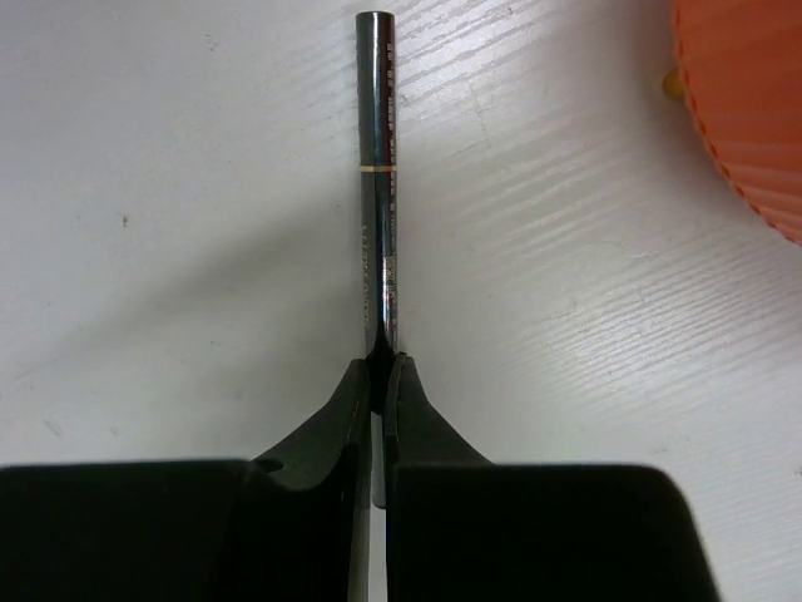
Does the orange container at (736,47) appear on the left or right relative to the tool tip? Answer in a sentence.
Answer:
The orange container at (736,47) is positioned to the gripper's right.
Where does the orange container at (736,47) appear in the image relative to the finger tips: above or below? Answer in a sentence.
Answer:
The orange container at (736,47) appears above the finger tips in the image.
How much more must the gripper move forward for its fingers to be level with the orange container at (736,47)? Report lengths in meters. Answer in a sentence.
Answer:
In the gripper's forward direction, the gap from the tips to the orange container at (736,47) measures 0.012 meters.
